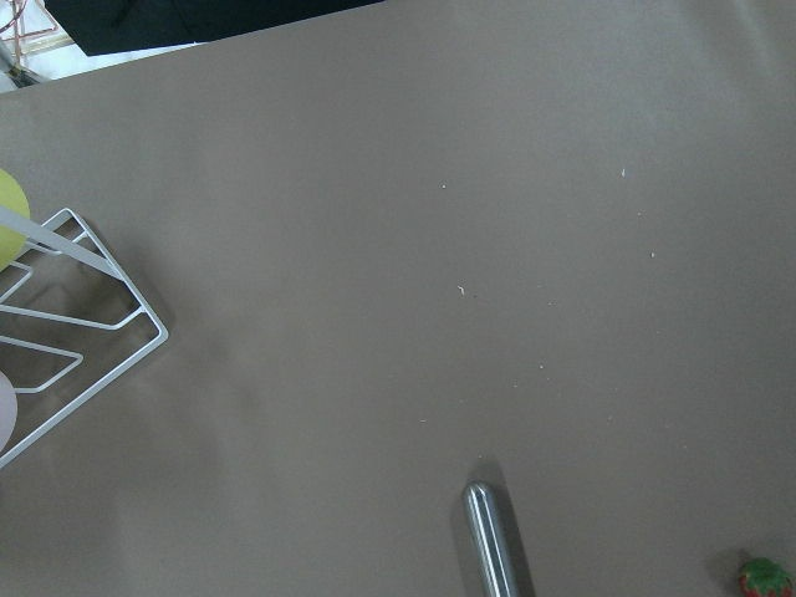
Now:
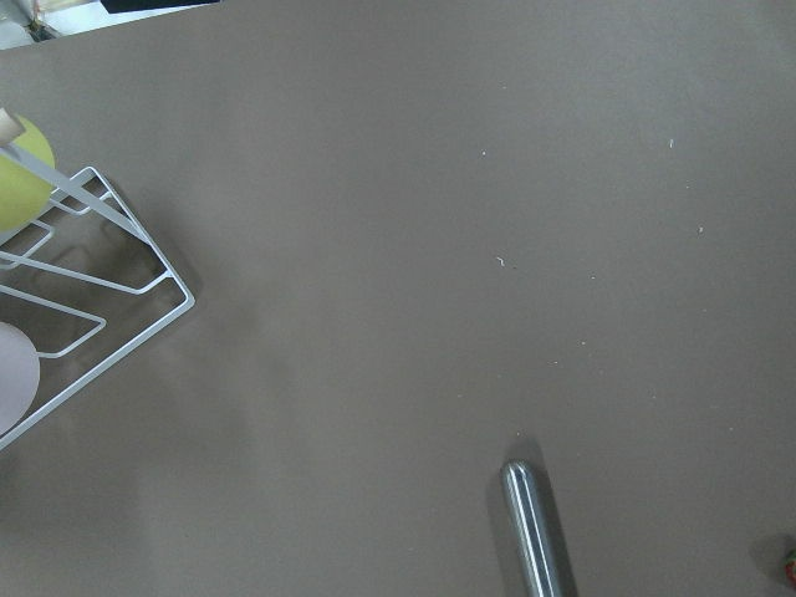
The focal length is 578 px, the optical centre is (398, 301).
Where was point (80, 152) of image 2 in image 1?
[57, 193]
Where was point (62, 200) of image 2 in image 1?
[38, 243]
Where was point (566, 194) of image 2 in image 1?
[523, 224]
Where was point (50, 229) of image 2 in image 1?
[29, 269]
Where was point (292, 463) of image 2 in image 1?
[263, 489]
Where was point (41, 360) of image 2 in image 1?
[19, 395]
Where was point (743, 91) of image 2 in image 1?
[691, 121]
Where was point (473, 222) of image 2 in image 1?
[434, 252]
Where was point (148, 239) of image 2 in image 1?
[123, 276]
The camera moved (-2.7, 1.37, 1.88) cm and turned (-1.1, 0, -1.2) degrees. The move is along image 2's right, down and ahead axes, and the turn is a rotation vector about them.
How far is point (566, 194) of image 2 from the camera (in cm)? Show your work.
Match in image 1: (523, 224)
Lens distortion: small
With the camera's turn undone = (523, 224) rotated by (1.1, 0, 1.2) degrees = (525, 215)
Shift in x = 525 − 566 = -41 px
Pixels from centre = 525 − 398 = 127 px
Depth = (focal length × move right − pixels from centre × move ahead) ÷ shift = (578 × (-2.7) − 127 × 1.88) ÷ (-41) = (-1560.6 − 238.76) ÷ (-41) = -1799.36 ÷ (-41) = 43.9 cm
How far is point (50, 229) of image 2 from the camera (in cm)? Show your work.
Match in image 1: (29, 269)
Lens distortion: small
With the camera's turn undone = (29, 269) rotated by (1.1, 0, 1.2) degrees = (29, 250)
Shift in x = 29 − 50 = -21 px
Pixels from centre = 29 − 398 = -369 px
Depth = (focal length × move right − pixels from centre × move ahead) ÷ shift = (578 × (-2.7) − (-369) × 1.88) ÷ (-21) = (-1560.6 − (-693.72)) ÷ (-21) = -866.88 ÷ (-21) = 41.3 cm
